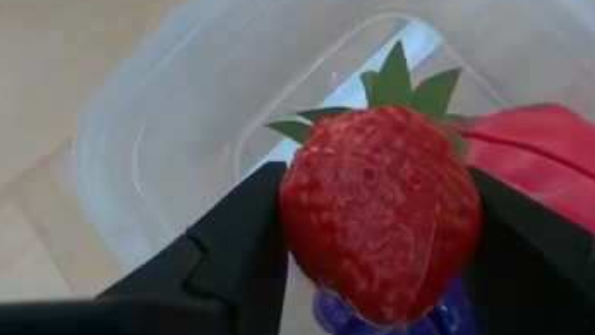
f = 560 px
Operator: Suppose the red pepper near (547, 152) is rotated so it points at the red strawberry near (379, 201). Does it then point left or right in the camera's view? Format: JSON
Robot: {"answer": "left"}
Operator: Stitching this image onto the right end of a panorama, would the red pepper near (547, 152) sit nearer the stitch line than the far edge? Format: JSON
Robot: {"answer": "no"}
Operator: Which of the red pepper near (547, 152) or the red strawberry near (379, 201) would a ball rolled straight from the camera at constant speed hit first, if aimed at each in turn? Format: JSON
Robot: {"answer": "the red strawberry"}
